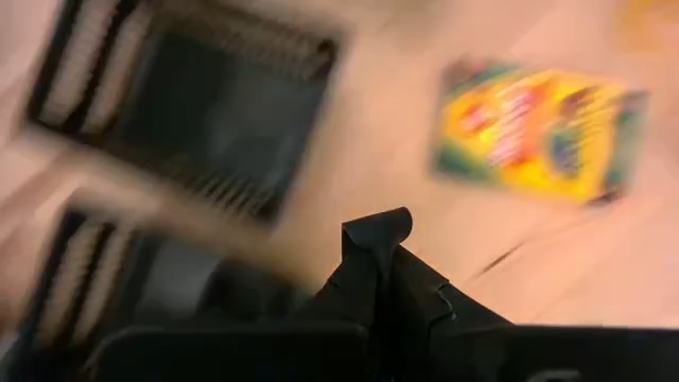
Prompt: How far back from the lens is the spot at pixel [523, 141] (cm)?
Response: about 21.9 cm

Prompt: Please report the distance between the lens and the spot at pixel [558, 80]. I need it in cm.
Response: about 22.0 cm

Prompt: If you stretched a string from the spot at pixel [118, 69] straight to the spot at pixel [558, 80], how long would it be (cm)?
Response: about 28.6 cm

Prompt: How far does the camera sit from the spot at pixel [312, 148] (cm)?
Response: about 23.1 cm

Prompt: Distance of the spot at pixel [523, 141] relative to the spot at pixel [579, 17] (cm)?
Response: about 8.9 cm

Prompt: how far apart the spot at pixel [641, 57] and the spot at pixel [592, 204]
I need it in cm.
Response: about 9.8 cm

